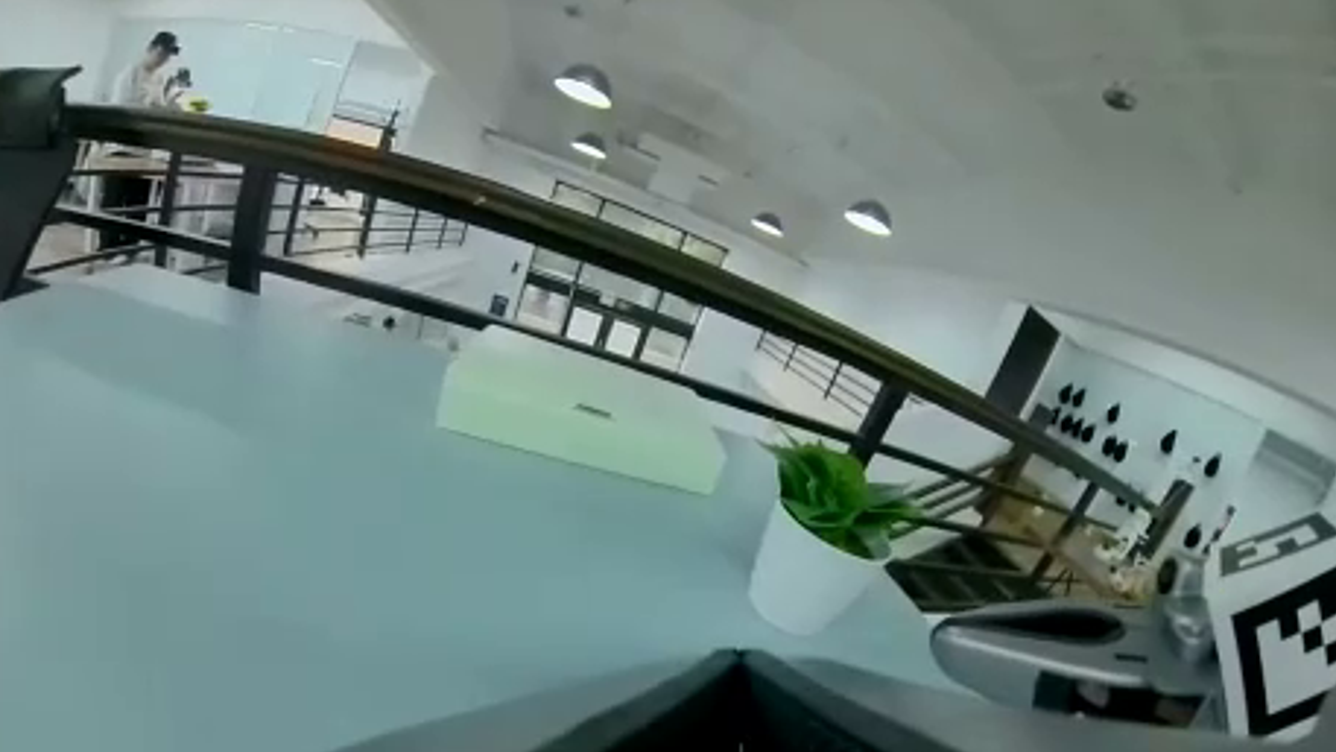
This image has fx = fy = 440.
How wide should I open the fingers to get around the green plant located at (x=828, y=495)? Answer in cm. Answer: The width across the green plant located at (x=828, y=495) works out to 6.4 cm.
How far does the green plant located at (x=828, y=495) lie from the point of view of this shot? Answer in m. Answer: The camera is separated from the green plant located at (x=828, y=495) by 0.337 m.
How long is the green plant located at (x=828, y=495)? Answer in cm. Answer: Based on the photo, the length of the green plant located at (x=828, y=495) is estimated at 10.7 cm.
